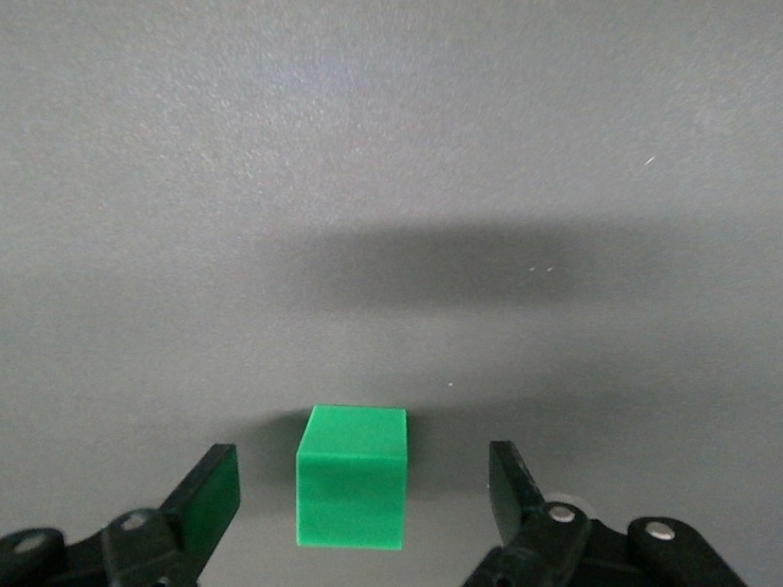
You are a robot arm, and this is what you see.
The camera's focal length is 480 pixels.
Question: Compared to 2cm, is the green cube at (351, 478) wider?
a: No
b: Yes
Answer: b

